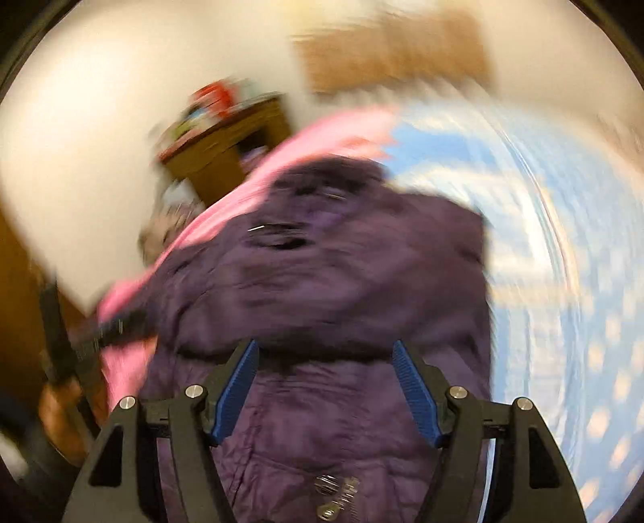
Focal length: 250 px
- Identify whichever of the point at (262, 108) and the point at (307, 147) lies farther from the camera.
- The point at (262, 108)
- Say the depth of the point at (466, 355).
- 0.162m
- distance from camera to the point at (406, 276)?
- 0.206m
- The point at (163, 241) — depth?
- 1.373m
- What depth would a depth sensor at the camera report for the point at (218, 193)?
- 1.478m
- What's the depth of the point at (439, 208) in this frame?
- 0.288m
